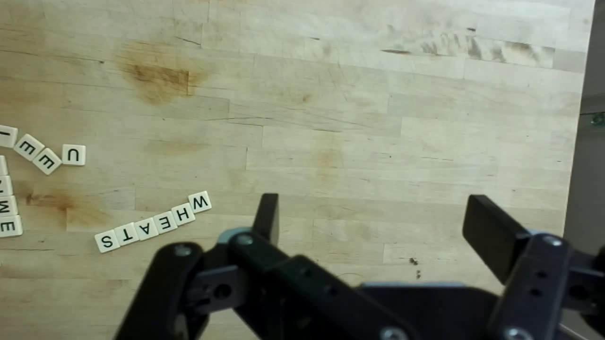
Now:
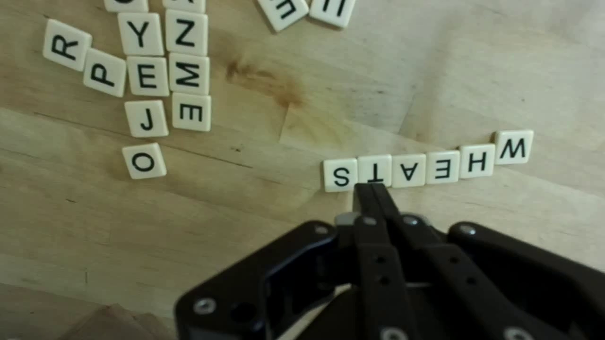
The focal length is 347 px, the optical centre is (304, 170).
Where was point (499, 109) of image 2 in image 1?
[185, 184]
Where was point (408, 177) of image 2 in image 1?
[147, 232]
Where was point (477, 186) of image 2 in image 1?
[192, 228]
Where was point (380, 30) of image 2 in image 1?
[105, 162]
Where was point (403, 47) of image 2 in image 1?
[120, 167]
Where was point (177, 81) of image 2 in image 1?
out of view
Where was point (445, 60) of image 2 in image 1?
[145, 167]
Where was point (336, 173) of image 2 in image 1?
[103, 240]
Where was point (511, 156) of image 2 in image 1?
[200, 206]
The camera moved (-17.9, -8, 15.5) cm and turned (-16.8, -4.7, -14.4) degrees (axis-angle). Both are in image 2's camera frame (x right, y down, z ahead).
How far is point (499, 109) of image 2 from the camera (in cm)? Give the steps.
Same point in image 1: (185, 184)
Lens distortion: small
Corrected for the turn = (185, 184) rotated by (16.8, 4.7, 14.4) degrees = (225, 55)
Shift in x = 225 - 499 = -274 px
Pixels from centre = 225 - 304 = -79 px
Depth = (focal length × move right - pixels from centre × move ahead) / shift = (347 × (-17.9) - (-79) × 15.5) / (-274) = (-6211.3 - (-1224.5)) / (-274) = -4986.8 / (-274) = 18.2 cm
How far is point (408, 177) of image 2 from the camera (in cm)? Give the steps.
Same point in image 1: (147, 232)
Lens distortion: small
Corrected for the turn = (147, 232) rotated by (16.8, 4.7, 14.4) degrees = (182, 94)
Shift in x = 182 - 408 = -226 px
Pixels from centre = 182 - 304 = -122 px
Depth = (focal length × move right - pixels from centre × move ahead) / shift = (347 × (-17.9) - (-122) × 15.5) / (-226) = (-6211.3 - (-1891)) / (-226) = -4320.3 / (-226) = 19.1 cm
